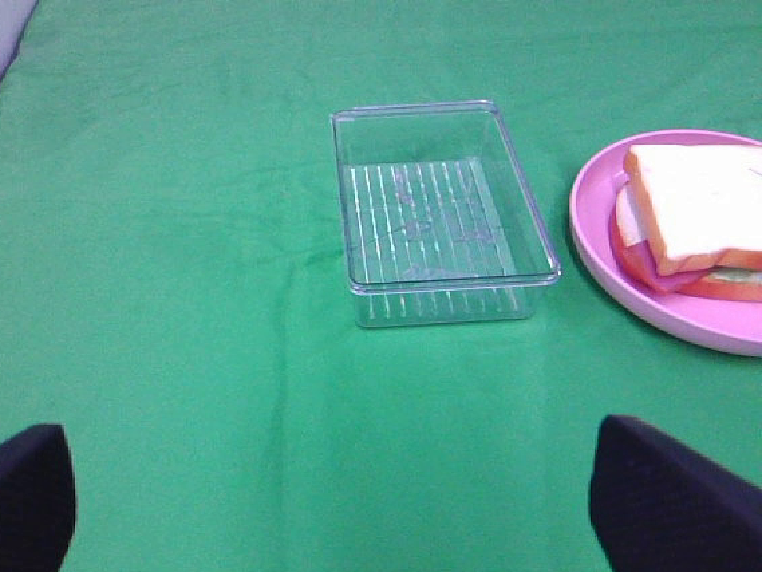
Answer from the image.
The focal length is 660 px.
(1) On which side, left or right, of the fingers is the plate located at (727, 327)?
Solution: right
(2) Would the plate remain out ahead of the end effector after it moves 5.3 in forward?
Solution: yes
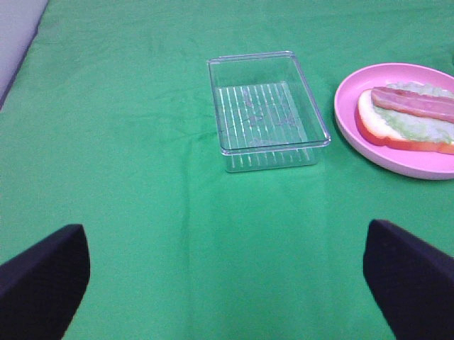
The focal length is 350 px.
(3) On which side, left or right, of the fingers is the plate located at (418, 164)?
Solution: right
(4) Would the plate remain out ahead of the end effector after it moves 20 in forward?
Solution: no
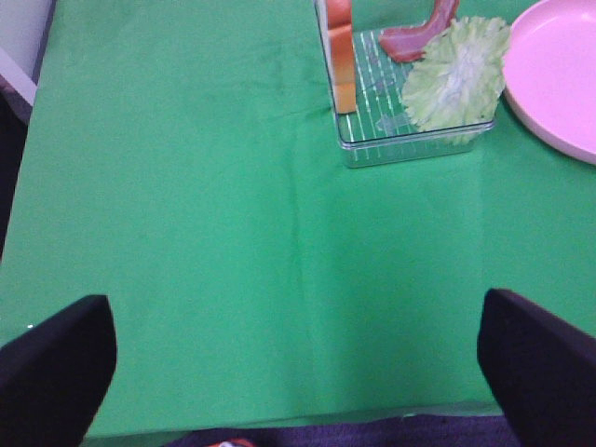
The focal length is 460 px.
(5) On which side, left or right, of the fingers is the plate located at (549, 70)?
Solution: right
(6) Would the plate remain out ahead of the end effector after it moves 20 in forward?
Solution: no
